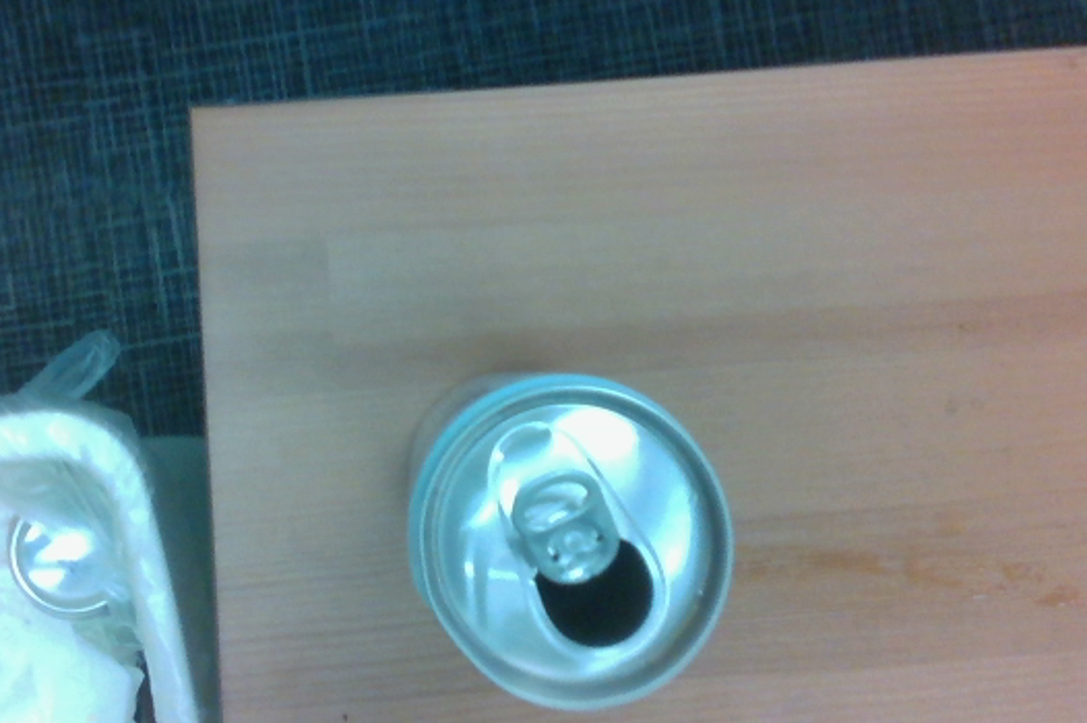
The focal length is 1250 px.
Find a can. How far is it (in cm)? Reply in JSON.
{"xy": [571, 527], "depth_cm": 26.0}
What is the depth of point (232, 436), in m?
0.344
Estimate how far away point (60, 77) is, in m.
0.793
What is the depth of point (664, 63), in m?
0.788
